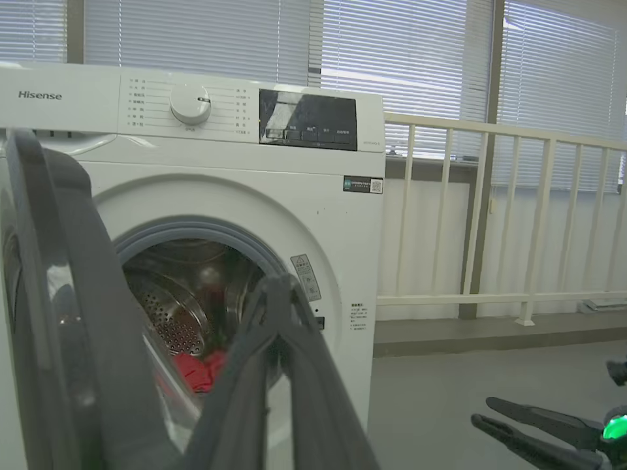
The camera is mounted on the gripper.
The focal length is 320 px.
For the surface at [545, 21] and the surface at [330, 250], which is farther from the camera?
surface at [545, 21]
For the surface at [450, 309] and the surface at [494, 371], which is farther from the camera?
surface at [450, 309]
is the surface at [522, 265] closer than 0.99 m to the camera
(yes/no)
no
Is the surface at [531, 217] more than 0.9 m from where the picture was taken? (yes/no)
yes
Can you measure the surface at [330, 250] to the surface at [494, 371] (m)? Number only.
1.12
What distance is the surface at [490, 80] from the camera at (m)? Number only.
1.41
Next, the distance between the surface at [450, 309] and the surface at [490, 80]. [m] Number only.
1.04
